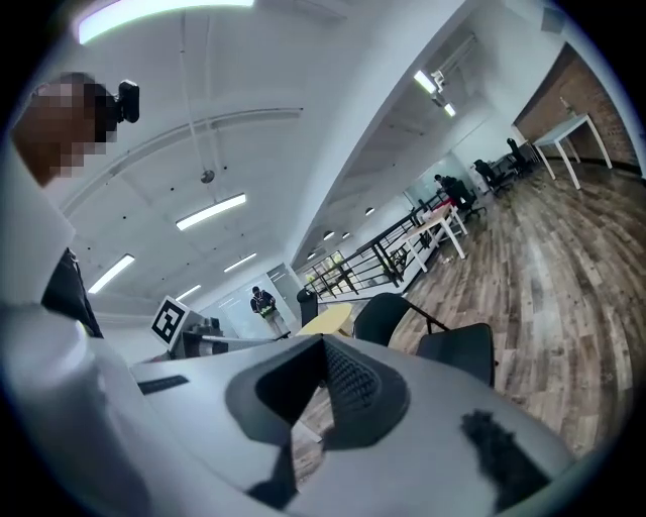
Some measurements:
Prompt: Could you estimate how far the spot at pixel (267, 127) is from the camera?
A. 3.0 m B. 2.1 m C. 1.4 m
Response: B

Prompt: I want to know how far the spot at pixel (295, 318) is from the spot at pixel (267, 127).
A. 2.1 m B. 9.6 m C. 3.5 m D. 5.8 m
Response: D

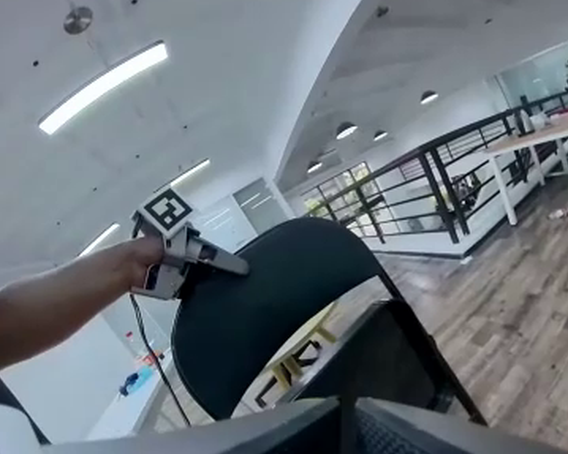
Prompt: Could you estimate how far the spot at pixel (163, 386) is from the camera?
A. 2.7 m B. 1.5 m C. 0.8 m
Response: C

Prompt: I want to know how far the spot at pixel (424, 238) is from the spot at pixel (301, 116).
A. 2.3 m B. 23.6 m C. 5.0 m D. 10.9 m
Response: A

